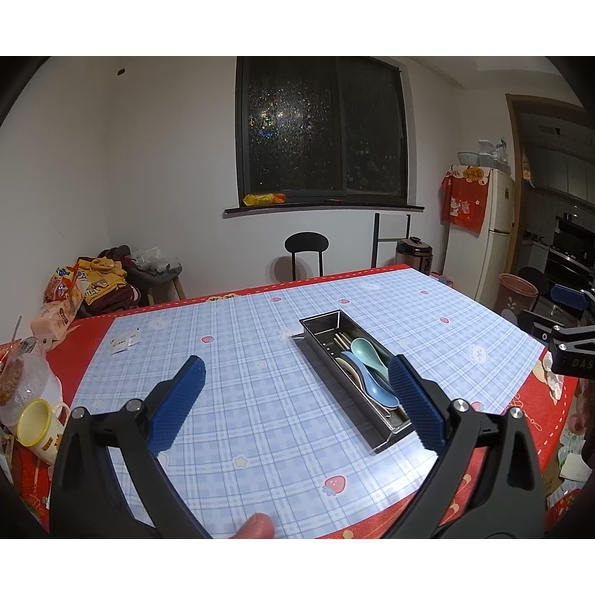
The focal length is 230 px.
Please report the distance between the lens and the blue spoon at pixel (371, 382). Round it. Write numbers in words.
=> Thirty-two centimetres
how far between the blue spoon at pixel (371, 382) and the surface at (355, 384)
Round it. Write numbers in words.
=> Four centimetres
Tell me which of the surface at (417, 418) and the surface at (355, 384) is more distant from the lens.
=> The surface at (355, 384)
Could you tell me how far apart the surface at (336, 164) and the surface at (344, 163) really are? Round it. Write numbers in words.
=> Six centimetres
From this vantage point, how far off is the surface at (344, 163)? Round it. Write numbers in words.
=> One hundred forty-four centimetres
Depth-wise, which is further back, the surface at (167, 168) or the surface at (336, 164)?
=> The surface at (336, 164)
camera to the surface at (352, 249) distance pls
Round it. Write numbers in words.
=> One hundred sixty-one centimetres
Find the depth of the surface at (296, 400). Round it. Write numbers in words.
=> Thirty-two centimetres
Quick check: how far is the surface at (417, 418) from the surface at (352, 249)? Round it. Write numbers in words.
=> One hundred sixty-two centimetres
